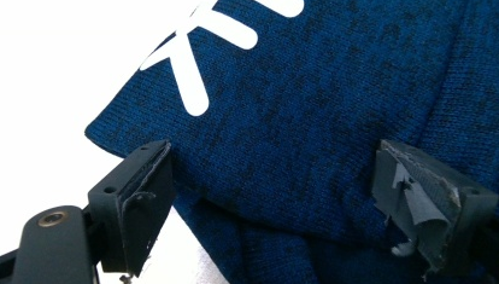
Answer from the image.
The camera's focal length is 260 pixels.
which one closer to camera, the spot at (305, 178) or the spot at (92, 91)?
Answer:
The spot at (305, 178)
Give the 3D distance separating the knit seen at (308, 118) and the spot at (92, 91).
Answer:
14.8 cm
Which is closer to where the photo was taken from, the knit seen at (308, 118) or the spot at (10, 35)?
Answer:
The knit seen at (308, 118)
I need the actual distance from the spot at (252, 276) to the spot at (138, 203), not the on-screen one.
Answer:
5.2 cm
Check whether the distance from the camera to the spot at (252, 276) is below 20 cm. Yes or no?
Answer:
Yes
Distance between the spot at (305, 178) and the spot at (319, 238) please
Answer:
2.4 cm
Tell me the distance from the viewpoint to the spot at (319, 238).
Answer:
10.1 cm
quick q: the spot at (417, 94) farther from cam than the spot at (138, 203)? Yes or no?
Answer:
Yes
